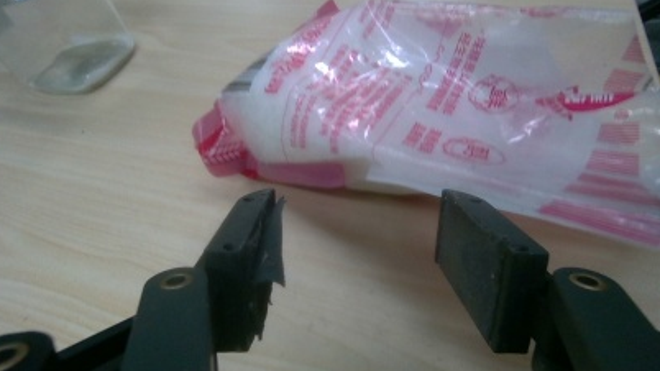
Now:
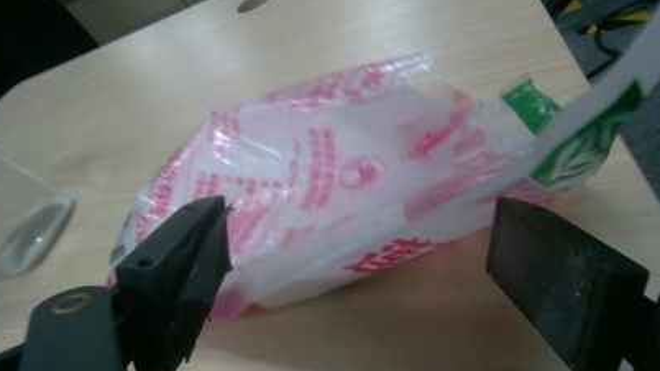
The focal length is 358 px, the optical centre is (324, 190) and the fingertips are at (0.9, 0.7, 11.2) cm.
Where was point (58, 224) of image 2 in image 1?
[119, 60]
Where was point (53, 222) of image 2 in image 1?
[115, 57]
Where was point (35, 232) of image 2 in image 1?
[95, 60]
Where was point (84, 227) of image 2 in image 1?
[147, 71]
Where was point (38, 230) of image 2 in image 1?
[99, 59]
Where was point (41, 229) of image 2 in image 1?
[103, 59]
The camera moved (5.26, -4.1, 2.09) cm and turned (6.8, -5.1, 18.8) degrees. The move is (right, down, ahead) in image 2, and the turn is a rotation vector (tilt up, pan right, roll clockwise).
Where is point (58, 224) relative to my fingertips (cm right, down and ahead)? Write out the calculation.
In image 1: (119, 60)
Lens distortion: small
Without the rotation = (119, 60) rotated by (-6.8, 5.1, -18.8) degrees = (141, 172)
Parallax in x = 141 - 58 = 83 px
Pixels from centre = 141 - 324 = -183 px
Depth = (focal length · move right - pixels from centre · move ahead) / parallax = (358 · 5.26 - (-183) · 2.09) / 83 = (1883.08 - (-382.47)) / 83 = 2265.55 / 83 = 27.3 cm
Right of the camera ≈ -20.5 cm
Down from the camera ≈ 2.6 cm
Offset = (right, down, depth) - fingertips = (-20.5, 2.6, 27.3) - (0.9, 0.7, 11.2) = (-21.4, 1.9, 16.1) cm
Is that point where the fingertips would close? no
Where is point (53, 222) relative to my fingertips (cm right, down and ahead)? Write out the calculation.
In image 1: (115, 57)
Lens distortion: small
Without the rotation = (115, 57) rotated by (-6.8, 5.1, -18.8) degrees = (137, 171)
Parallax in x = 137 - 53 = 84 px
Pixels from centre = 137 - 324 = -187 px
Depth = (focal length · move right - pixels from centre · move ahead) / parallax = (358 · 5.26 - (-187) · 2.09) / 84 = (1883.08 - (-390.83)) / 84 = 2273.91 / 84 = 27.1 cm
Right of the camera ≈ -20.8 cm
Down from the camera ≈ 2.4 cm
Offset = (right, down, depth) - fingertips = (-20.8, 2.4, 27.1) - (0.9, 0.7, 11.2) = (-21.7, 1.7, 15.9) cm
Is that point where the fingertips would close? no
